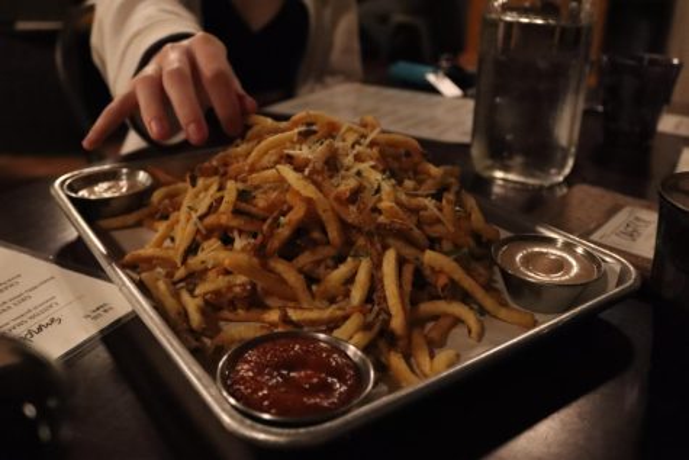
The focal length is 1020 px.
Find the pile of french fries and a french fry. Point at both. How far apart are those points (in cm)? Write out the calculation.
Pile of french fries: pixel (322, 245), depth ≈ 54.6 cm
French fry: pixel (477, 290), depth ≈ 52.1 cm
Offset in the image plane ≈ 8.3 cm
Depth offset = 54.6 − 52.1 = 2.5 cm
Distance = √(offset in the image plane² + depth offset²) = √(8.3² + 2.5²) = 8.7 cm
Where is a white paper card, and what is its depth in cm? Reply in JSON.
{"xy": [390, 111], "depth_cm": 90.4}
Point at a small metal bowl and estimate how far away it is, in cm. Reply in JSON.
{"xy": [292, 376], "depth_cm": 44.1}
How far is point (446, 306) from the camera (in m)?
0.514
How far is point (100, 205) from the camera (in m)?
0.621
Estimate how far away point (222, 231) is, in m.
0.560
